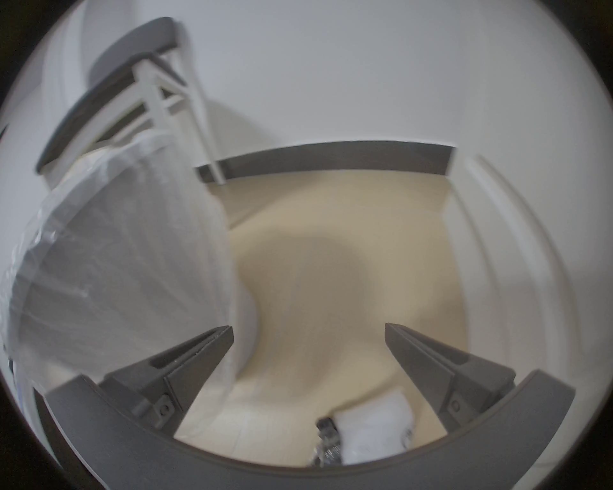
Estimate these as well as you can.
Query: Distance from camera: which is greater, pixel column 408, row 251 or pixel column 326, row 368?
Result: pixel column 408, row 251
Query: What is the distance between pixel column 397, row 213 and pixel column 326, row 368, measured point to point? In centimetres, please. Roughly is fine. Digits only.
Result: 32
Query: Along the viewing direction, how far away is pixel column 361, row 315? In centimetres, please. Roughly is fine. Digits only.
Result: 21
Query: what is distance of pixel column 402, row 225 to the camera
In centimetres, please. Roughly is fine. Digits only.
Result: 30
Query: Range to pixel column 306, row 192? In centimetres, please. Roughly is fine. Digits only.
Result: 45
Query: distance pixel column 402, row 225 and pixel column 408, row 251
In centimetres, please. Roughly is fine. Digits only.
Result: 7
